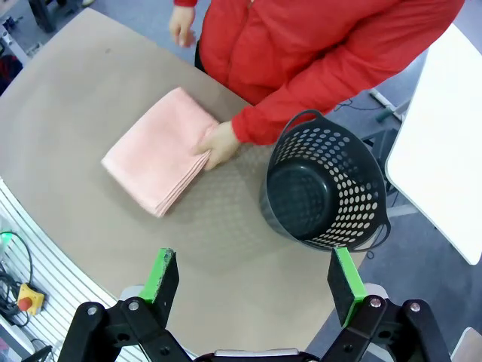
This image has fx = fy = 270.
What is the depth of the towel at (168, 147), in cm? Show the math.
True size: about 26.2 cm
Edge pixels: (127, 192), (204, 110)
Size in the image = sqrt((204 - 127)^2 + (192 - 110)^2) = 112 px
Distance from the camera = focal length * true size / size in the image = 270 * 26.2 / 112 = 63.2 cm
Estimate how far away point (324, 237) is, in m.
0.598
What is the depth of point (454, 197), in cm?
67.4
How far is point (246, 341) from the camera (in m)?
0.592
